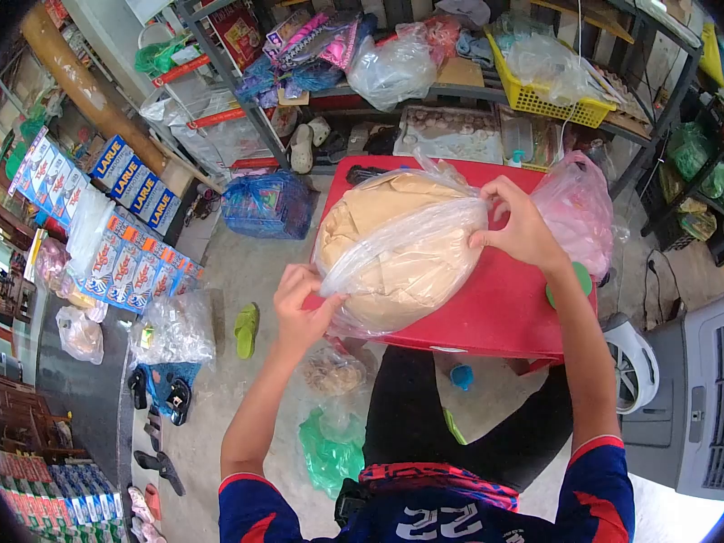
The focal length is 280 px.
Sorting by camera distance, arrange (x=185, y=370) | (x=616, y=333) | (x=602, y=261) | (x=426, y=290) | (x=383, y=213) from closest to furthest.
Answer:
(x=426, y=290) < (x=383, y=213) < (x=602, y=261) < (x=616, y=333) < (x=185, y=370)

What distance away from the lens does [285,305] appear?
1.186 feet

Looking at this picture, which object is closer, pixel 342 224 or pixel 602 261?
pixel 342 224

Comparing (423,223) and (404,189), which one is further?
(404,189)

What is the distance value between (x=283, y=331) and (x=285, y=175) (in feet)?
2.731

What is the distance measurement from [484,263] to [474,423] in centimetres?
64.4

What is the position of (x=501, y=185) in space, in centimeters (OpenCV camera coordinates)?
(18.6, -11.5, 32.8)

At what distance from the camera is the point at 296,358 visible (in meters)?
0.383

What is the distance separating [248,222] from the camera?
1043 mm

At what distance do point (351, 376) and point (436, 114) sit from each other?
1.103m

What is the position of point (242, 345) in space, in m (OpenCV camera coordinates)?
(-0.487, 0.299, 1.035)

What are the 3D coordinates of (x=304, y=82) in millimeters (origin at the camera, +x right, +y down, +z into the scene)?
(-176, -569, 687)

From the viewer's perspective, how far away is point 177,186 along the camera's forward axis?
1251 mm

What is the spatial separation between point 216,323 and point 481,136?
139.0 centimetres

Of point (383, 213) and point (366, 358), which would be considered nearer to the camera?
point (383, 213)

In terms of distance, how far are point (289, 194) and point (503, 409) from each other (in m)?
1.152

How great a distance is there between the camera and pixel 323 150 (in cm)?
113.3

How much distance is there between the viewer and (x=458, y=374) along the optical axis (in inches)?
33.30

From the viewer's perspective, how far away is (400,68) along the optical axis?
62.1cm

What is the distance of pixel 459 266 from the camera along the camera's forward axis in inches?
13.46

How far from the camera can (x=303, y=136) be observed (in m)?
1.128

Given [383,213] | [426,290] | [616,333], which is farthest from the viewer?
[616,333]

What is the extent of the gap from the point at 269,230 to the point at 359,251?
0.803 metres
